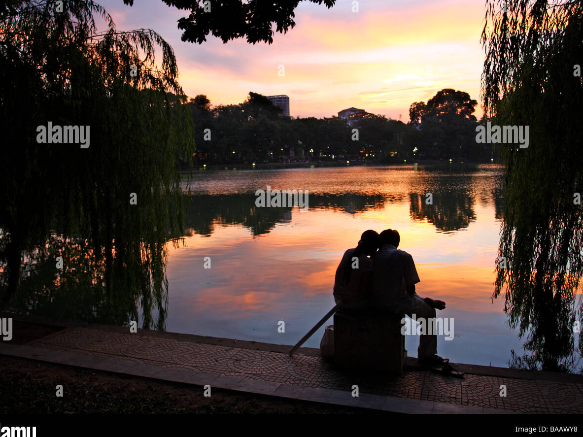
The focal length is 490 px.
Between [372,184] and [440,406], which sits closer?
[440,406]

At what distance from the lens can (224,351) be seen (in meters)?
6.12

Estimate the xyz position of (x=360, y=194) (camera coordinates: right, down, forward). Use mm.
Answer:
(5043, -1719, 36057)

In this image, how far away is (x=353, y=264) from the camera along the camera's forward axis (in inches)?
220

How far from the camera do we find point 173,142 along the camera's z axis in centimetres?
826

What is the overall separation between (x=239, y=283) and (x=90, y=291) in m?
3.43

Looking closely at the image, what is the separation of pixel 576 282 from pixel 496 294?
4.01 feet

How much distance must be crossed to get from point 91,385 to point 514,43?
6960 mm

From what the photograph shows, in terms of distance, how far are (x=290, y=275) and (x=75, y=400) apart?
8236 millimetres

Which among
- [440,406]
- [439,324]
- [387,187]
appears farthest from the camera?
[387,187]

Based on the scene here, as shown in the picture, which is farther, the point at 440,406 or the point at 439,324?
the point at 439,324

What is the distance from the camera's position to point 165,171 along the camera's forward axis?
316 inches

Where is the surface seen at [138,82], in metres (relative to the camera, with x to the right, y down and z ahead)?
(-2.47, -2.19, 7.92)

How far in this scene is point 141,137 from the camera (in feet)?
25.0

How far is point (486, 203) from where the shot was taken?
27694 mm

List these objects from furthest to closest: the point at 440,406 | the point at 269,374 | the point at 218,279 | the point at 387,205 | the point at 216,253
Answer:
the point at 387,205, the point at 216,253, the point at 218,279, the point at 269,374, the point at 440,406

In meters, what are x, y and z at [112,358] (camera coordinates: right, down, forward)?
(-2.14, 1.67, 5.84)

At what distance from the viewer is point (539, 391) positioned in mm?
4872

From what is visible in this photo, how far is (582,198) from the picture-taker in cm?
673

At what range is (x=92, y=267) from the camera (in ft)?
28.0

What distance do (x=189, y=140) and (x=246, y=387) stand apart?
490 cm

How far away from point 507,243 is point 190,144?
5442 millimetres

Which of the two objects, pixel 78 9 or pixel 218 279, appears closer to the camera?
pixel 78 9
